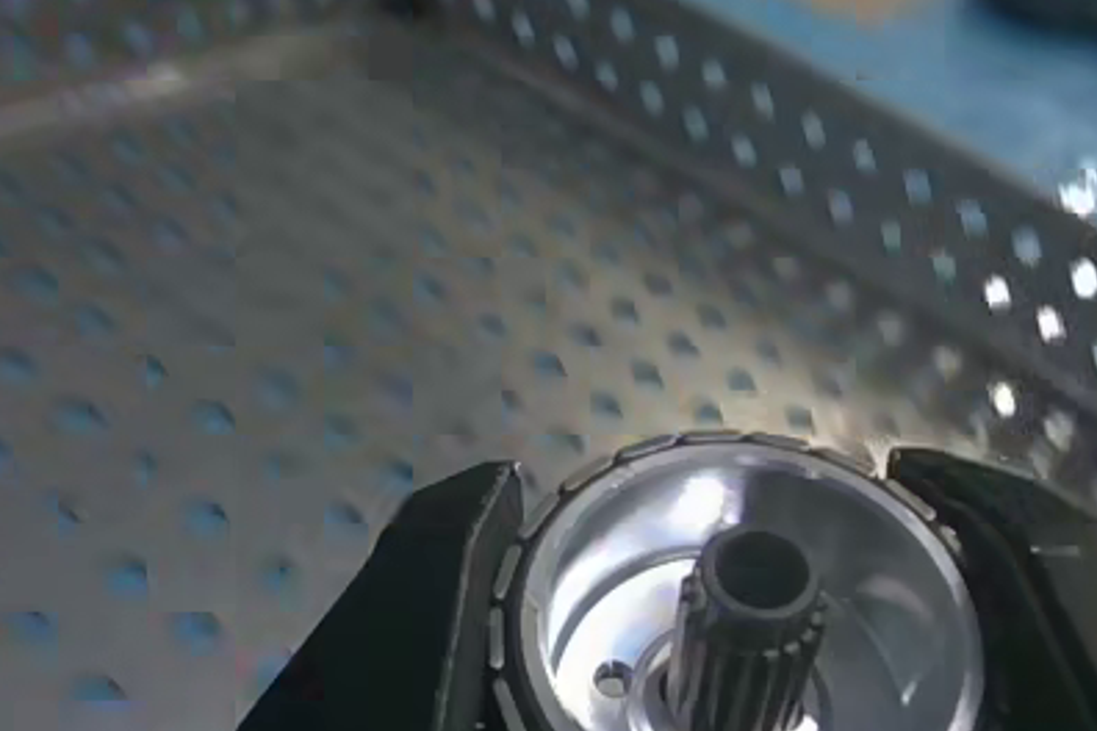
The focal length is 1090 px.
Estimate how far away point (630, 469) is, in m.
0.090
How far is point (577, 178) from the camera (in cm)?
26.8
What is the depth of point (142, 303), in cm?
19.1
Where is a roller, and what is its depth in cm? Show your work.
Location: (741, 693)
Opposite edges: (500, 714), (990, 714)
Span in the image = 990 - 500 = 490 px
Physical span: about 3.4 cm
Distance from the camera = focal length * physical span / span in the image = 1090 * 3.4 / 490 = 7.6 cm
